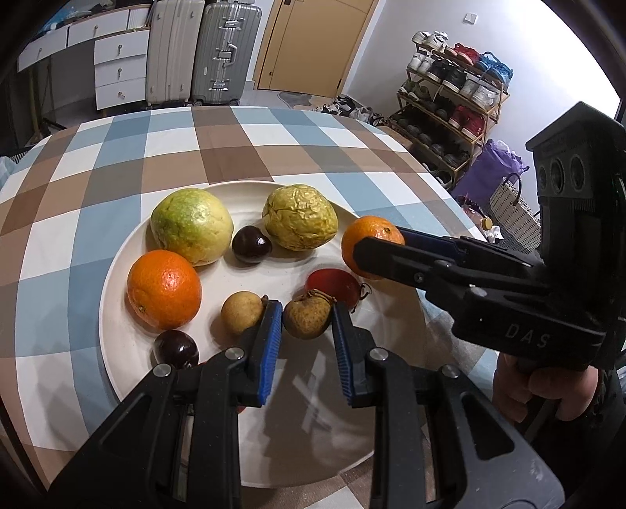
Question: Does a 93 millimetres opening suffice to grasp the wrinkled yellow-green fruit at 298,216 across its width? Answer in JSON.
Answer: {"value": true}

Question: Between the wrinkled yellow-green fruit at 298,216 and the plate, which is further from where the shot was taken? Answer in JSON.
Answer: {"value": "wrinkled yellow-green fruit"}

